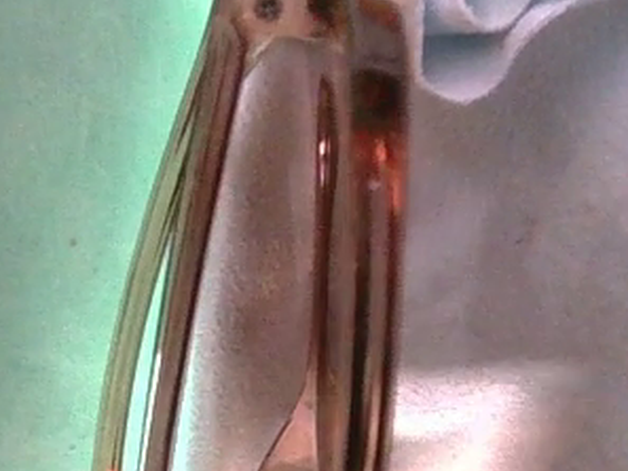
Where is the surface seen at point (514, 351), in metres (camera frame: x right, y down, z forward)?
(0.023, 0.013, 0.093)

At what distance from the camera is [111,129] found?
0.316 feet

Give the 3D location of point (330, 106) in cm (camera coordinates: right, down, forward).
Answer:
(0.2, -1.3, 8.8)

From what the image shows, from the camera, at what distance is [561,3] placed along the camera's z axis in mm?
79

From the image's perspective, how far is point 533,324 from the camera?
0.09 m

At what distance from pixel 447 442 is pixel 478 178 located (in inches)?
1.30

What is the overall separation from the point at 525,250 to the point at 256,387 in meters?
0.04

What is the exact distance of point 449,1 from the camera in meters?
0.08

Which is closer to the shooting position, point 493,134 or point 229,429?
point 493,134

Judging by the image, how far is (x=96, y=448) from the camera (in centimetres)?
11.1

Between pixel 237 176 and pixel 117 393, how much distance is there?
0.115ft

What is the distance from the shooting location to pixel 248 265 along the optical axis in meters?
0.10

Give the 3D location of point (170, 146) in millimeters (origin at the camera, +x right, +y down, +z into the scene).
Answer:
(-17, -10, 100)

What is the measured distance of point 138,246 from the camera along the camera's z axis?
104 millimetres

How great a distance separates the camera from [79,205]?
0.319 ft

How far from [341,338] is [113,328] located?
0.103 ft

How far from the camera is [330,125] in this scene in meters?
0.09

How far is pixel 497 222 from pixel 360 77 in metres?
0.02

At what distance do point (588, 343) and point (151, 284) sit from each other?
2.09 inches
